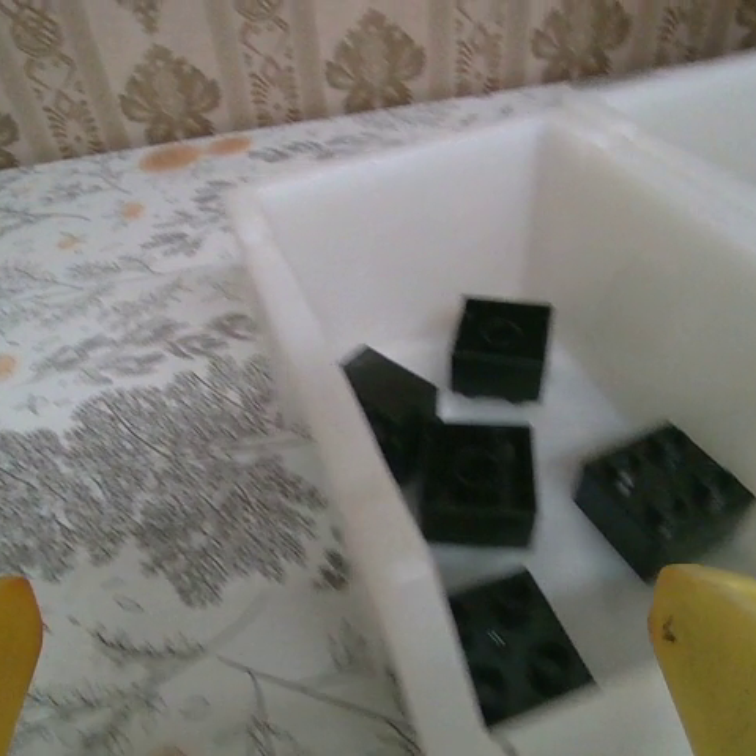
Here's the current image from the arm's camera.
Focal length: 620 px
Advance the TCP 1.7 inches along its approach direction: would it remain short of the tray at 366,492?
No.
